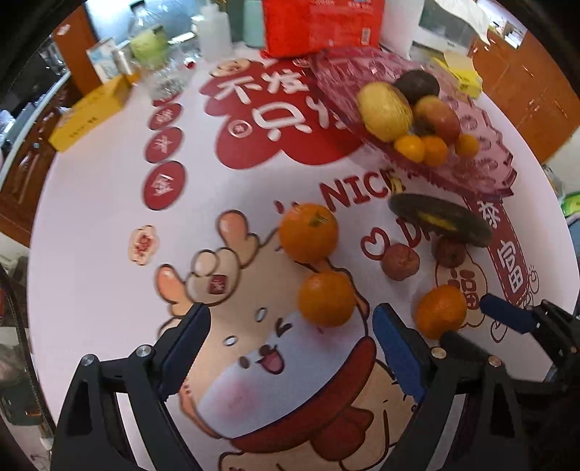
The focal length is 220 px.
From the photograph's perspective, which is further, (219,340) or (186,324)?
(219,340)

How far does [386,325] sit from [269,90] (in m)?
0.31

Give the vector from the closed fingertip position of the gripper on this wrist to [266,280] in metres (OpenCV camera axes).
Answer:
(-0.017, -0.007, 0.041)

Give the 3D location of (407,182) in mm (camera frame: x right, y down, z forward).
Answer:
(128, -68, 208)

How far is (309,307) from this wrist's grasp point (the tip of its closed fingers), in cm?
1.6

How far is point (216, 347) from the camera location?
153 mm

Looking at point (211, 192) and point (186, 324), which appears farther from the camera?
point (211, 192)

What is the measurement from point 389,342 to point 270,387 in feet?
0.34

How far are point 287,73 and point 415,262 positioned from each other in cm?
33.0

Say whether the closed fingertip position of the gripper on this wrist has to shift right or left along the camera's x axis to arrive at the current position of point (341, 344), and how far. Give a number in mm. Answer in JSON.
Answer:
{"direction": "right", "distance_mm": 41}

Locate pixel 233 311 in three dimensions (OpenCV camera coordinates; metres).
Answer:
(-0.042, 0.050, 0.163)

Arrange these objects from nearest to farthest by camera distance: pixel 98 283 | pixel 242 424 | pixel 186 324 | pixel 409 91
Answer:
1. pixel 186 324
2. pixel 242 424
3. pixel 98 283
4. pixel 409 91

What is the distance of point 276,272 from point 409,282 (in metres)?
0.12

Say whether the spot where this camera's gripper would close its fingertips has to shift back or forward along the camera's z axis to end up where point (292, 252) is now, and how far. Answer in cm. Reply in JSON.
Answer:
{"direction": "forward", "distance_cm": 2.5}

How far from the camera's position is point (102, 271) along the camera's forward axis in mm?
168

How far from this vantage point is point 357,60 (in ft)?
0.71

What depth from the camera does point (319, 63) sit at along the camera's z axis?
187 mm

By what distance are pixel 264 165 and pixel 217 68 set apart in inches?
10.63

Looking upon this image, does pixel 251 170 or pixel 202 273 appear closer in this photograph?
pixel 202 273

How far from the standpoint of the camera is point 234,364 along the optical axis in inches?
5.87

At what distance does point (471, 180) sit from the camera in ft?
0.55

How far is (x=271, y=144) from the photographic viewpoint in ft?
0.72

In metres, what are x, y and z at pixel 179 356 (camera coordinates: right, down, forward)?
(-0.044, 0.044, 0.074)

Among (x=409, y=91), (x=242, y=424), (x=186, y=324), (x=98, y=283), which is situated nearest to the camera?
(x=186, y=324)

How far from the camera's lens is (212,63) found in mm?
299

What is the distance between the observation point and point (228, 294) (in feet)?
0.55

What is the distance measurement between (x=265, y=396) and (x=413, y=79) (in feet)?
1.24
